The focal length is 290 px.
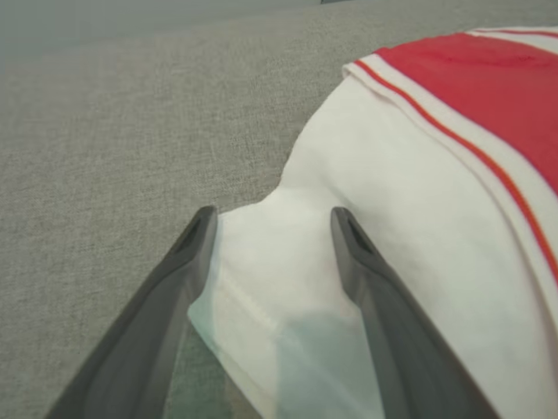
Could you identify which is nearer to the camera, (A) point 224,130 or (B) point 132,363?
(B) point 132,363

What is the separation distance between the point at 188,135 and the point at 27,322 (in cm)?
10.2

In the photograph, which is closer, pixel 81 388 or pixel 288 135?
pixel 81 388

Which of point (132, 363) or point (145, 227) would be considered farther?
point (145, 227)

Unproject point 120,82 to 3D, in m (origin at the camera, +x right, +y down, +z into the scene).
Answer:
(-0.096, -0.077, 0.164)

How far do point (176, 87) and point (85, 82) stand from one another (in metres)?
0.066

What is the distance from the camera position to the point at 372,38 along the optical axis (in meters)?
0.175

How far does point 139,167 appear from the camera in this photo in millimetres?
131

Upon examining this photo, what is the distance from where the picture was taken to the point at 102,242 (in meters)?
0.114

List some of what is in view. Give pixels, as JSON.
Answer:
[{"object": "sleeve", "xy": [289, 262]}]

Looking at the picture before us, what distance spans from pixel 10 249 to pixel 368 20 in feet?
0.794

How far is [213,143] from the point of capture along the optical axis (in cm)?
13.5

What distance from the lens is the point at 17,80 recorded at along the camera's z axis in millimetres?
180

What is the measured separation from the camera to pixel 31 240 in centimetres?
11.6

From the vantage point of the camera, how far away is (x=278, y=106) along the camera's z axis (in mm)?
145

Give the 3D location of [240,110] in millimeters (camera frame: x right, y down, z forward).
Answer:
(-20, -52, 145)

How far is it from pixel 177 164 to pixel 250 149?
1.37 inches

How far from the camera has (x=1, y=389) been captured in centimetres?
9.2
